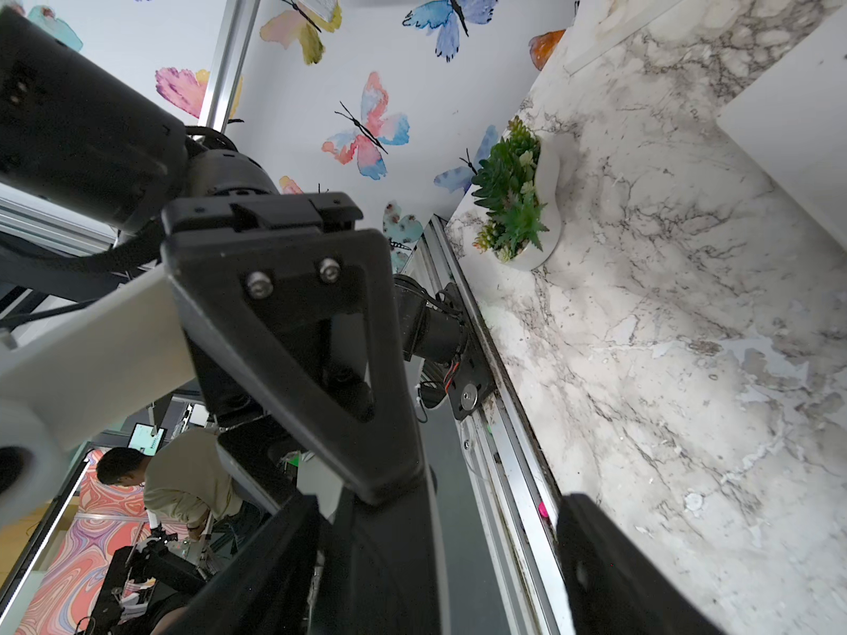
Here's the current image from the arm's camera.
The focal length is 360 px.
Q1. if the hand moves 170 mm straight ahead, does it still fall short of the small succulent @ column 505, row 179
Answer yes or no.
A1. yes

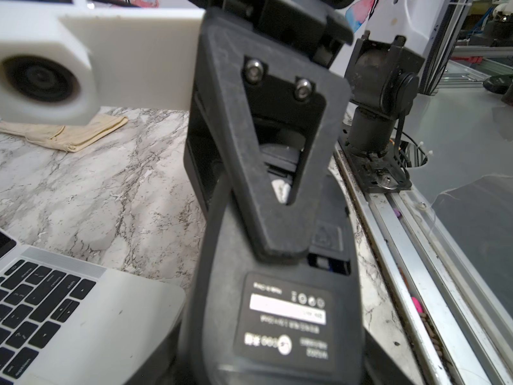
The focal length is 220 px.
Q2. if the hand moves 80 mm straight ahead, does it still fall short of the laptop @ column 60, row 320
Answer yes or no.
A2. no

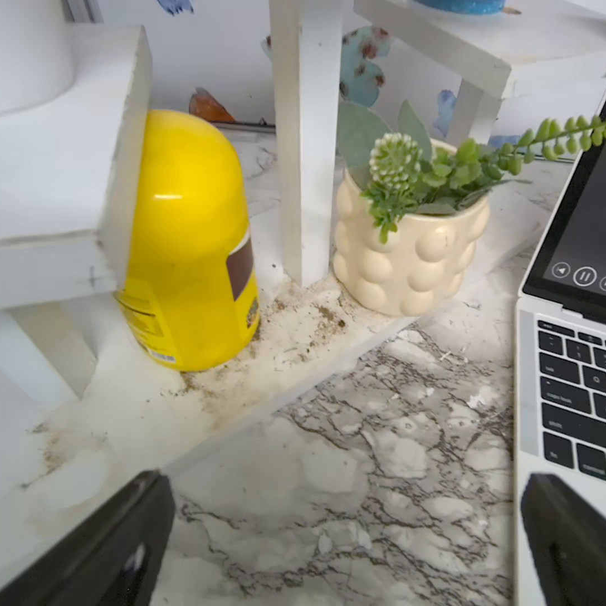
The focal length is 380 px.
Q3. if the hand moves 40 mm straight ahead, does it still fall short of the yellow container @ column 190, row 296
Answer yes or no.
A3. yes

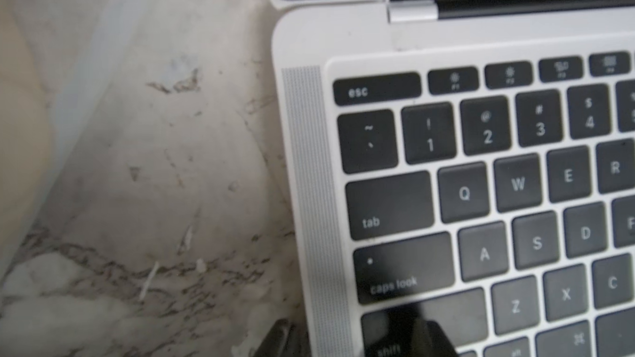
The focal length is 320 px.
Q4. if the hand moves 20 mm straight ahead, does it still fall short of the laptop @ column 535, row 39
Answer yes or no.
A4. yes

